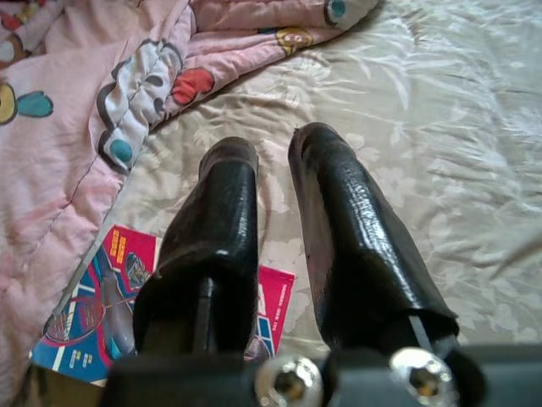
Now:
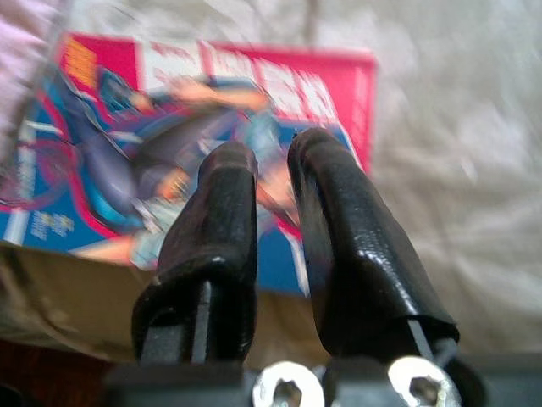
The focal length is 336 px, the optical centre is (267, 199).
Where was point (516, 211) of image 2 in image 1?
hidden
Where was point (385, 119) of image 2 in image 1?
[293, 317]
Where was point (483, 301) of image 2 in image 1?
out of view
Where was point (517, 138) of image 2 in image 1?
hidden
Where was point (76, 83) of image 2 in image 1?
[113, 261]
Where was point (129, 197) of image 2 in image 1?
[131, 347]
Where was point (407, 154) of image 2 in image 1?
[301, 343]
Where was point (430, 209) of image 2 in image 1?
hidden
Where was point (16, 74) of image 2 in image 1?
[78, 251]
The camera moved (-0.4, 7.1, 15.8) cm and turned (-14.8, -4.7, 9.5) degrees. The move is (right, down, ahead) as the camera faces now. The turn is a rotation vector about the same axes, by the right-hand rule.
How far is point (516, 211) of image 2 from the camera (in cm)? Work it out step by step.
Same point in image 1: hidden, so can't triangulate
Estimated depth ≈ 18.0 cm
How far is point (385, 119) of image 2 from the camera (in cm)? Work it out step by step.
Same point in image 1: (293, 317)
Lens distortion: small
Without the rotation = (293, 317) rotated by (14.8, 4.7, -9.5) degrees = (330, 219)
Shift in y = 219 - 119 = 100 px
Pixels from centre = 219 - 199 = 20 px
Depth = (focal length · move down - pixels from centre · move ahead) / shift = (336 · 7.1 - 20 · 15.8) / 100 = (2385.6 - 316) / 100 = 2069.6 / 100 = 20.7 cm
